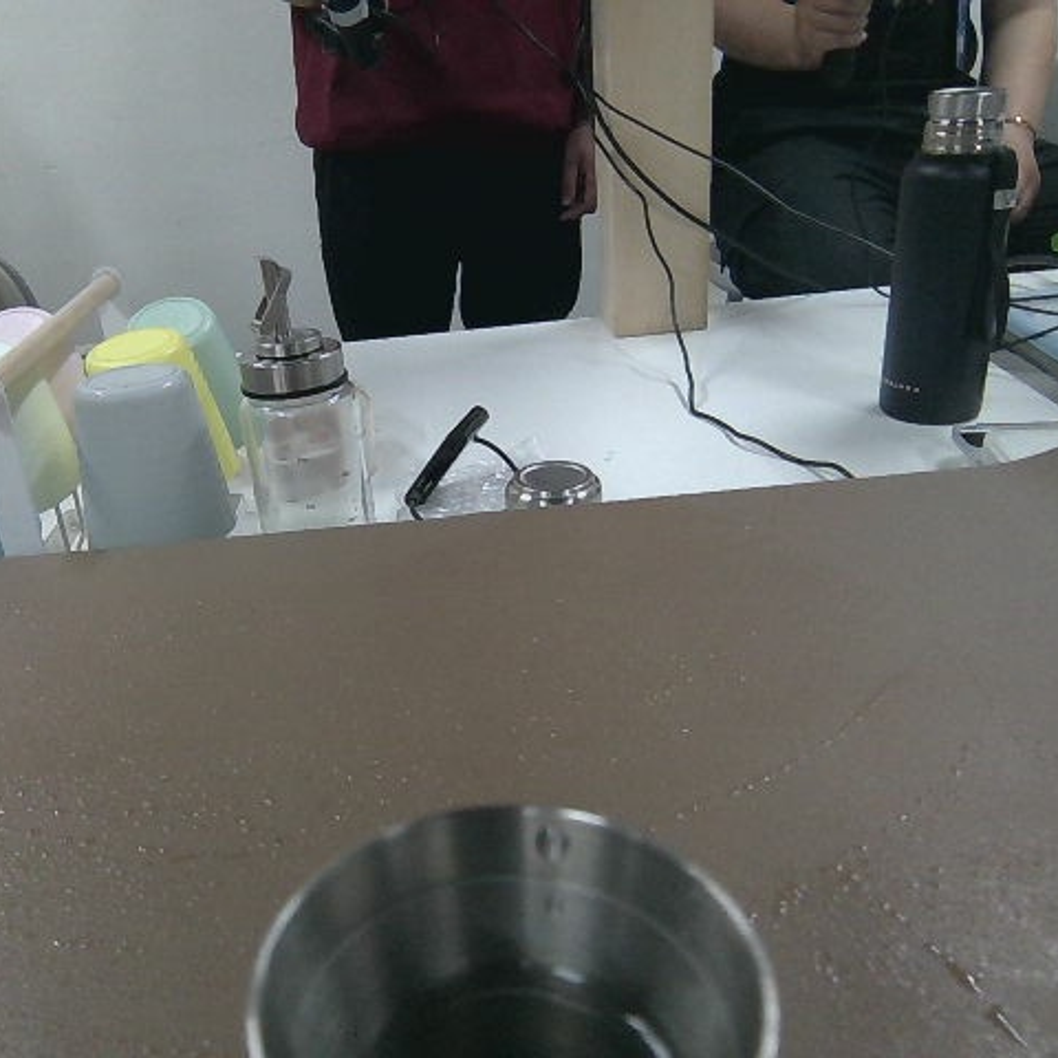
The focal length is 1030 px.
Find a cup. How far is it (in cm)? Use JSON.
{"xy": [486, 931], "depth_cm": 24.6}
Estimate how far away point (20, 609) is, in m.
0.413
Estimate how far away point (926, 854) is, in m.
0.253
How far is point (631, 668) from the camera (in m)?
0.334
